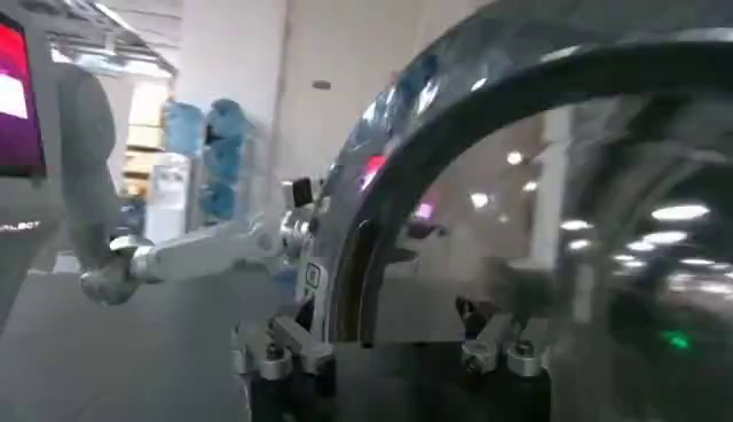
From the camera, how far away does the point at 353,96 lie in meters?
3.579

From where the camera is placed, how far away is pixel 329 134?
140.77 inches

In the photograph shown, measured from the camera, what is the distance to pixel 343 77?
11.723ft
